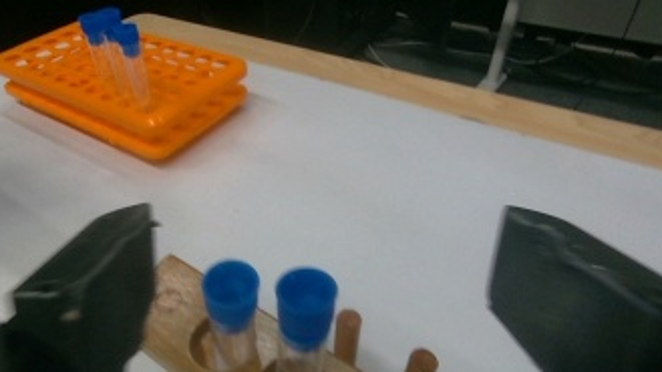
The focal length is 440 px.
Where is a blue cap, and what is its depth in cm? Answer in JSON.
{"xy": [306, 288], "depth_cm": 11.9}
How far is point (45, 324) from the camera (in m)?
0.061
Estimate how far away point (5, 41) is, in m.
1.073
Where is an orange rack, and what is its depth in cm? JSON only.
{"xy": [198, 91], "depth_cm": 36.3}
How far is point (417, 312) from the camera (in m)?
0.250
